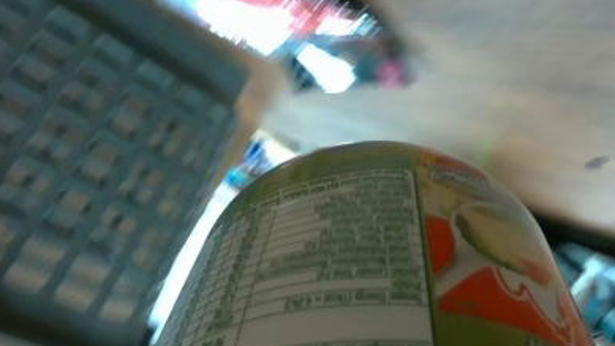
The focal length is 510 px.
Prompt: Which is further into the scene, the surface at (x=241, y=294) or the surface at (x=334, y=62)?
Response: Looks like the surface at (x=334, y=62).

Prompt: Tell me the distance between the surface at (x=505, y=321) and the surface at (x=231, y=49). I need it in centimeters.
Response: Best guess: 41.1 cm.

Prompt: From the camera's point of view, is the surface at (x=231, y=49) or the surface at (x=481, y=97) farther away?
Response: The surface at (x=231, y=49) is further.

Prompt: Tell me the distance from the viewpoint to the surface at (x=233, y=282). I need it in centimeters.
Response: Approximately 7.0 cm.

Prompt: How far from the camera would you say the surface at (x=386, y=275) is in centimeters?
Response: Looks like 6.2 cm.

